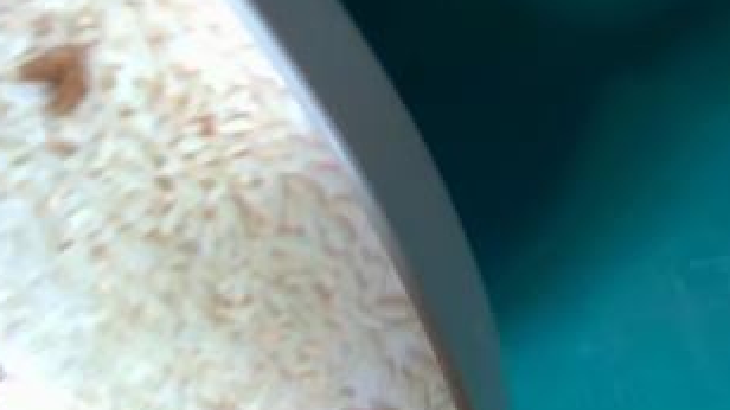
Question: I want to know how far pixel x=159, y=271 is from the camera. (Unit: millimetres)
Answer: 113 mm.

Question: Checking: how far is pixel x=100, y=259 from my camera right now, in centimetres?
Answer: 11.8 cm.

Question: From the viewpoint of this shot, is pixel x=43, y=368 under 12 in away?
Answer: Yep.

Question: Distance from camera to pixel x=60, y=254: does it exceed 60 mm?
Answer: Yep.

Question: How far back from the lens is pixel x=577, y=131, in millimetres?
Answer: 124 mm.

